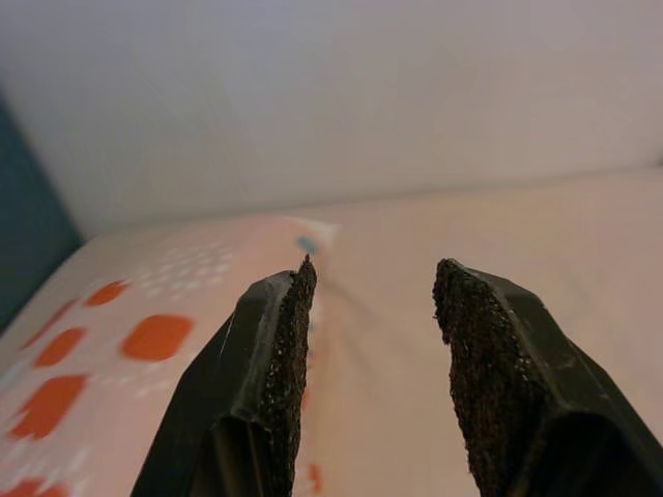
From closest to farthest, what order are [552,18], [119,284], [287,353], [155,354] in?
[287,353] → [155,354] → [119,284] → [552,18]

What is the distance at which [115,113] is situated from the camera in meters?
0.816

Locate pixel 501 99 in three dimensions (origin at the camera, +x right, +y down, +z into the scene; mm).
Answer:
(332, -281, 812)

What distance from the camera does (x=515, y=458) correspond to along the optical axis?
6.6cm

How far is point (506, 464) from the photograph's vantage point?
6.8cm

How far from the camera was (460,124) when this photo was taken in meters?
0.832

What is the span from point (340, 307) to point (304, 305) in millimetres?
556

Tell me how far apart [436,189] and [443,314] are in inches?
32.65

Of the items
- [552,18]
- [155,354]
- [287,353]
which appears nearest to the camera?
[287,353]

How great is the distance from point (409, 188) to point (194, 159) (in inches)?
17.85

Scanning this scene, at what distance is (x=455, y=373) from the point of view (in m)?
0.095

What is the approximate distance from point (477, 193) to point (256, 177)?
0.461 metres

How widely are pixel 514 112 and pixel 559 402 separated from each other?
0.879 m

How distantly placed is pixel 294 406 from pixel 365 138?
2.639ft

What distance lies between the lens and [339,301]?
2.140ft

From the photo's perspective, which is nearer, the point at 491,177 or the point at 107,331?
the point at 107,331

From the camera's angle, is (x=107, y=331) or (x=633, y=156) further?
(x=633, y=156)

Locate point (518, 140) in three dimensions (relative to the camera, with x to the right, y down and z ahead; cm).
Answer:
(38.1, -21.2, 85.0)

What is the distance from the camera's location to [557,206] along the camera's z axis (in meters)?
0.800

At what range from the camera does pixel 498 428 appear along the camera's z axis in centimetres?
7.1

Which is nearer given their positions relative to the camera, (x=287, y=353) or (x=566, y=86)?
(x=287, y=353)

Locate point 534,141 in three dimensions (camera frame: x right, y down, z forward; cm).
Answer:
(41.4, -21.1, 85.3)

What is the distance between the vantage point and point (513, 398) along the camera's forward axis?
0.067 m
